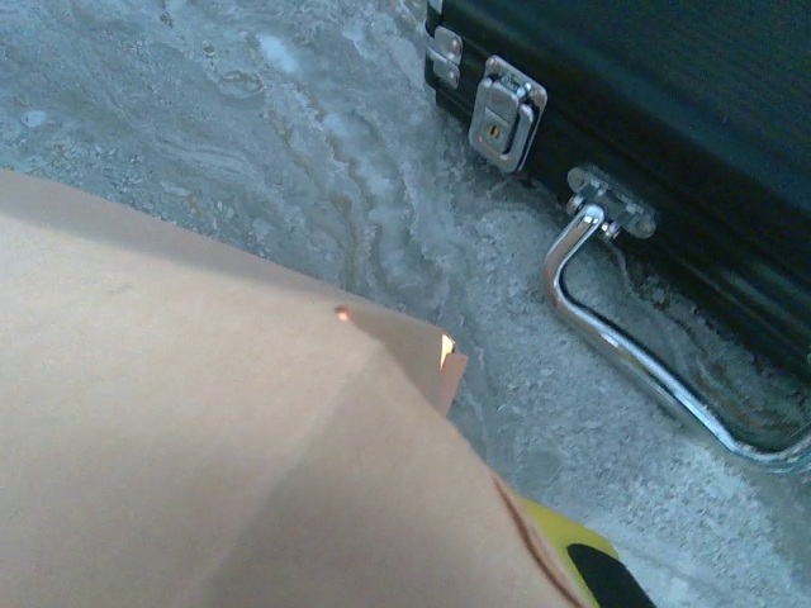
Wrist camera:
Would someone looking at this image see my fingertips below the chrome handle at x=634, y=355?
Yes.

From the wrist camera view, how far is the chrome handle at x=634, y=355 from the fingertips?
10.7 centimetres.

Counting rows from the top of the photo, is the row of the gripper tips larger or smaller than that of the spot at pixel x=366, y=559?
Smaller.

